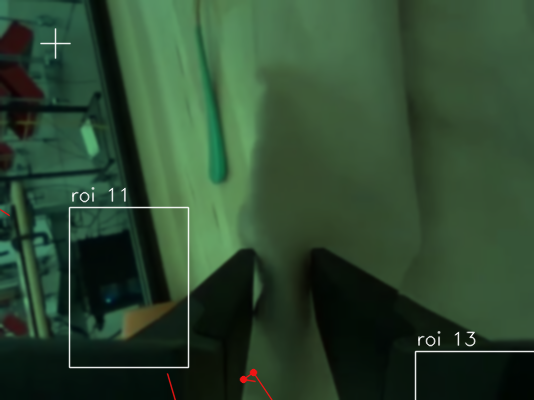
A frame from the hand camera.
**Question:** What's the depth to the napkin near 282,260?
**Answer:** 11.1 cm

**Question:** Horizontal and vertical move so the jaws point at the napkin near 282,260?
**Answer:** left: 0.1 cm / up: 0.1 cm

